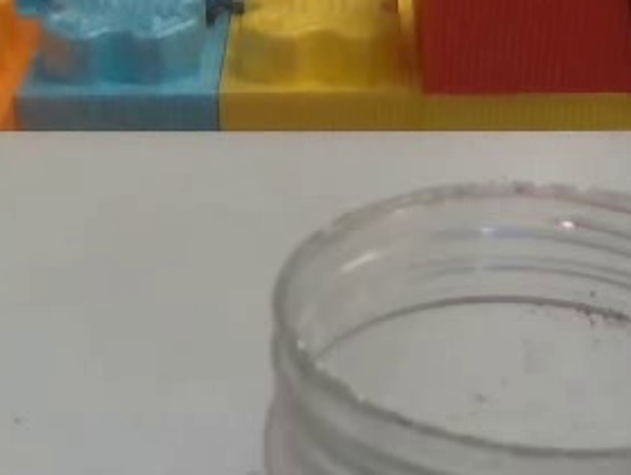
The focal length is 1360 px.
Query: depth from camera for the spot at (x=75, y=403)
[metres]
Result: About 0.519 metres
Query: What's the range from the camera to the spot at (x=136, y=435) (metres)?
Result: About 0.503 metres
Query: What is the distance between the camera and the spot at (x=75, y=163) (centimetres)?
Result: About 68.0 centimetres
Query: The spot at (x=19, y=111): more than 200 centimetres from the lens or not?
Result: No
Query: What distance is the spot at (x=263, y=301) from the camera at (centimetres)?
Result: About 57.8 centimetres
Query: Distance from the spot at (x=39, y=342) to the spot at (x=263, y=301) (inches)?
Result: About 3.8 inches
